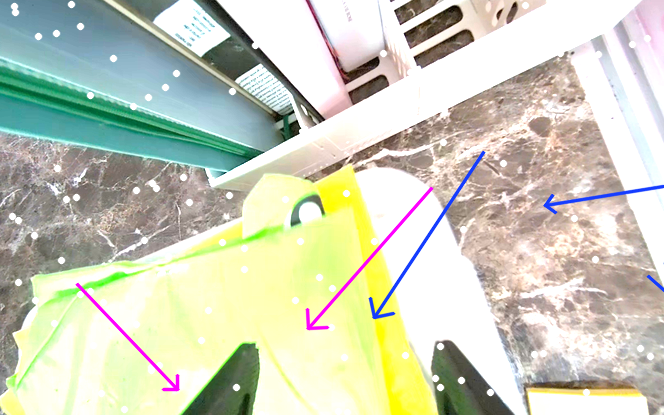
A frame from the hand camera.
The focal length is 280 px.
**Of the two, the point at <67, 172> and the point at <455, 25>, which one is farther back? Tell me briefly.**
That's the point at <67, 172>.

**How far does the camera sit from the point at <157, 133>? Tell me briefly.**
Roughly 154 mm.

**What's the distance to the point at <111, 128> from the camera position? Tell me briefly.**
About 134 mm from the camera.

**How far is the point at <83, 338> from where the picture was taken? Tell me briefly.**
Approximately 208 mm.

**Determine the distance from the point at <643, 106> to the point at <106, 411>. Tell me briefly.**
About 460 mm.

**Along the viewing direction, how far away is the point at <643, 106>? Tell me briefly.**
I'd estimate 216 mm.

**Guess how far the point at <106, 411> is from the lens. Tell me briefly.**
I'd estimate 202 mm.

